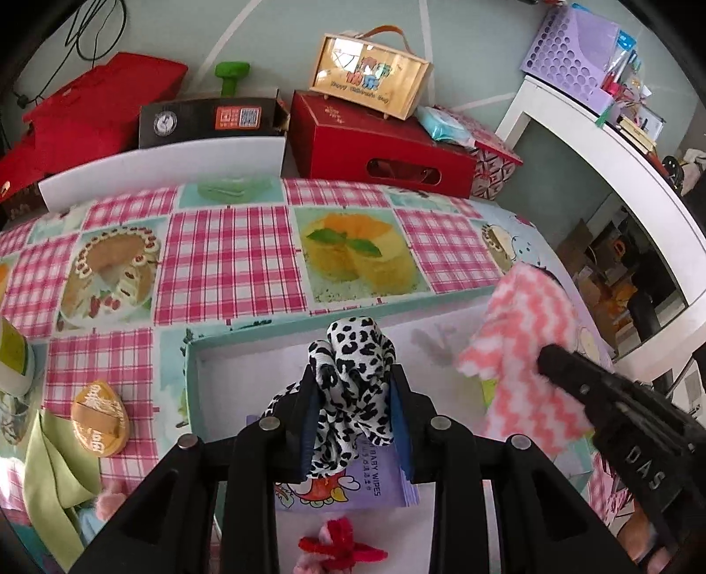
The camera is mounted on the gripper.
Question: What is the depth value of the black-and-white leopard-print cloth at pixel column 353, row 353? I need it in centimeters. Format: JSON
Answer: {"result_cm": 10.7}

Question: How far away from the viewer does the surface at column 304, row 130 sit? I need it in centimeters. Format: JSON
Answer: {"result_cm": 36.8}

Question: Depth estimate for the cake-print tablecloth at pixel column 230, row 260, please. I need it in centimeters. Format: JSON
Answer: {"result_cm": 21.1}

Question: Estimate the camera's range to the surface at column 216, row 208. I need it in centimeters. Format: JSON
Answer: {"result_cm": 23.6}

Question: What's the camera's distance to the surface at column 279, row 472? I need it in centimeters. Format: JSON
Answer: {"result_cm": 6.4}

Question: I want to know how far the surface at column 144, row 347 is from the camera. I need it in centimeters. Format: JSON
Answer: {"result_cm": 15.3}

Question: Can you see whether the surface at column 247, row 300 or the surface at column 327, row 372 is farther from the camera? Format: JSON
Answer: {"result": "surface at column 247, row 300"}

